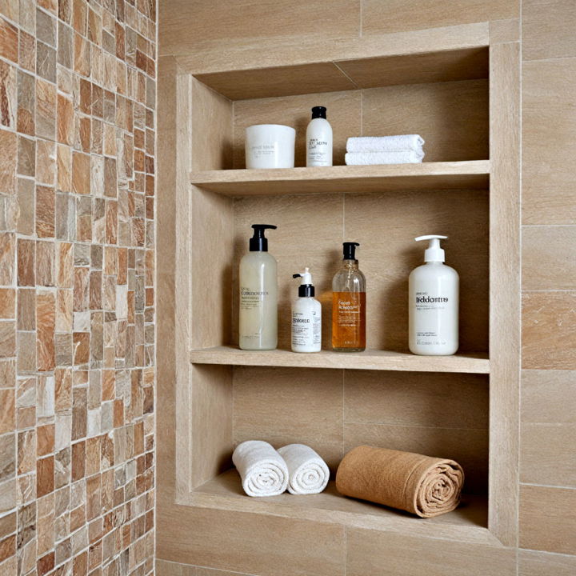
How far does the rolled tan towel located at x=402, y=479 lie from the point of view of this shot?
155.0 centimeters
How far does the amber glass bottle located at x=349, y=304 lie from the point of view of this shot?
166.2 centimeters
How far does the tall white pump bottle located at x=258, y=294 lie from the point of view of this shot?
168.1 centimeters
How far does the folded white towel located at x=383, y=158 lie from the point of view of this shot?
159.2 centimeters
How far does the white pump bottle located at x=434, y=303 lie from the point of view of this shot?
159.0 centimeters
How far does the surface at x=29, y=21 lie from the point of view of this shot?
135.5 centimeters
